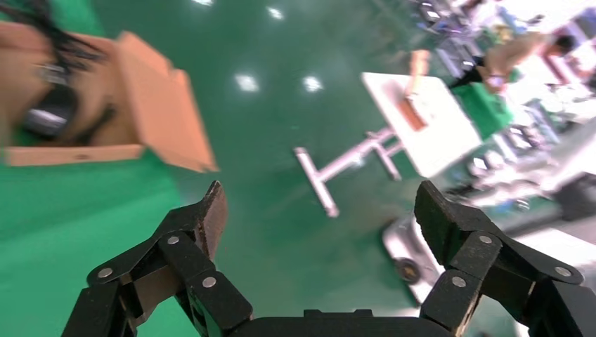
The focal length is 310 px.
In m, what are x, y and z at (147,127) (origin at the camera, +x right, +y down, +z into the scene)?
(-0.287, -0.084, 0.573)

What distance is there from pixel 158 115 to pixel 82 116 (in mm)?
131

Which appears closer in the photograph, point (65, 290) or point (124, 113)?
point (65, 290)

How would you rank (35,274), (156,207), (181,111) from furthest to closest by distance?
(181,111)
(156,207)
(35,274)

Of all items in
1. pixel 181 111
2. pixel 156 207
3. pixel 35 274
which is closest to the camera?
pixel 35 274

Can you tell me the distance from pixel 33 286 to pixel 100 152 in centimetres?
21.3

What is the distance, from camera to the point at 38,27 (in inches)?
19.98

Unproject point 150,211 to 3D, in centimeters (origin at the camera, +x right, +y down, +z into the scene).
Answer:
(-26.2, 7.0, 53.7)

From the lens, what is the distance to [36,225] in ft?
1.42

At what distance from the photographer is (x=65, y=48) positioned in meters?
0.53

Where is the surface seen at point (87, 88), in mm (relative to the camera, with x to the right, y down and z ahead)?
(-401, -158, 573)

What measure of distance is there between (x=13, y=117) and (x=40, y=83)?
0.08m

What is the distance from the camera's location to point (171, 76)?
74.3cm

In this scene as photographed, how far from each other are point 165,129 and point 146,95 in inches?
2.92

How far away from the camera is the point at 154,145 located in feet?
1.87

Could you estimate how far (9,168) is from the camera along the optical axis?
1.464 ft

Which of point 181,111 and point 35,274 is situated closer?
point 35,274

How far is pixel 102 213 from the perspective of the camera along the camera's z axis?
1.610 ft

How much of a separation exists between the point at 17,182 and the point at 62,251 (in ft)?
0.40

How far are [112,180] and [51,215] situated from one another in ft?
0.33

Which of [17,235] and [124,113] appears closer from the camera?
[17,235]

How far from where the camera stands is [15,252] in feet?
1.33

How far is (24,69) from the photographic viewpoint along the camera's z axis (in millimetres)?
514
